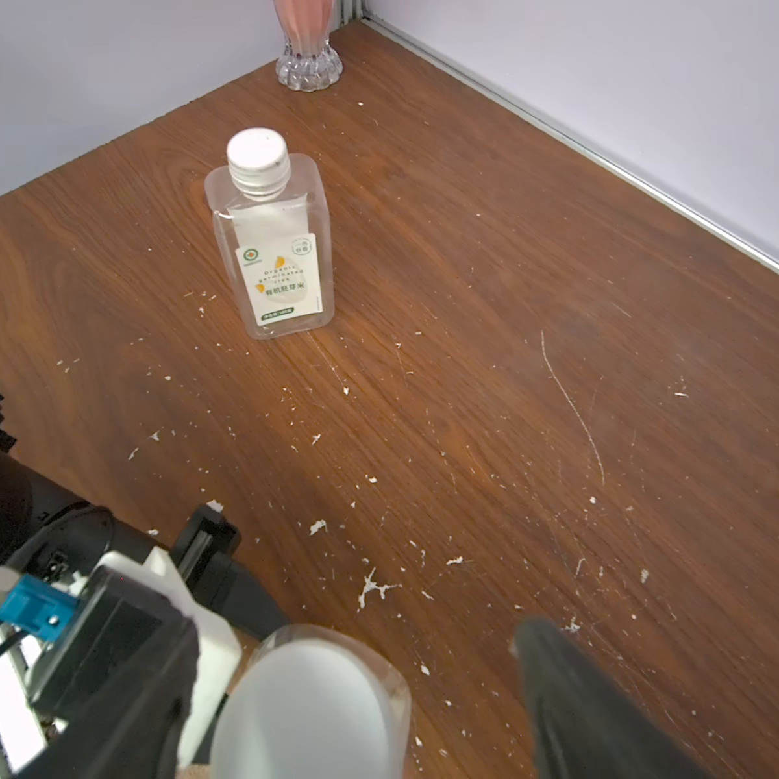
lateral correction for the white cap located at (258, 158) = left 0.055m
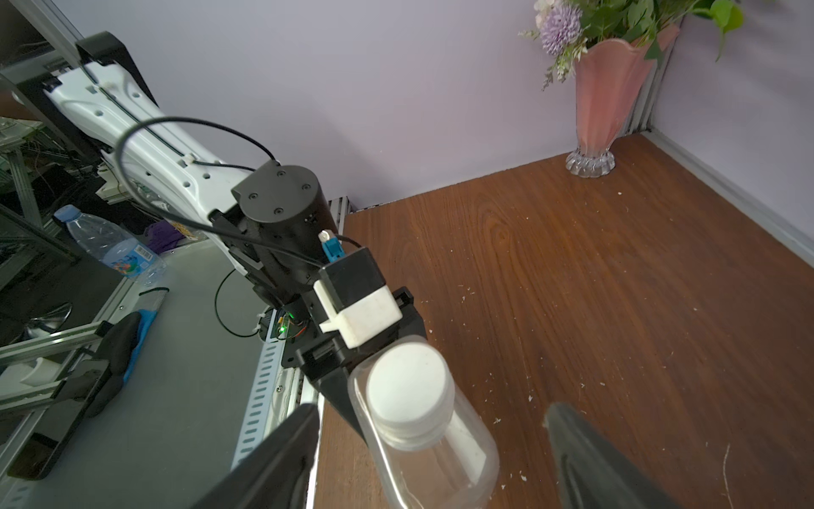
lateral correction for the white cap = left 0.005m
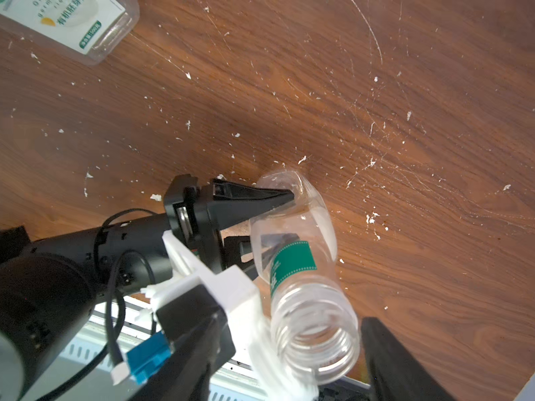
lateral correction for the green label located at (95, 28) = left 0.180m
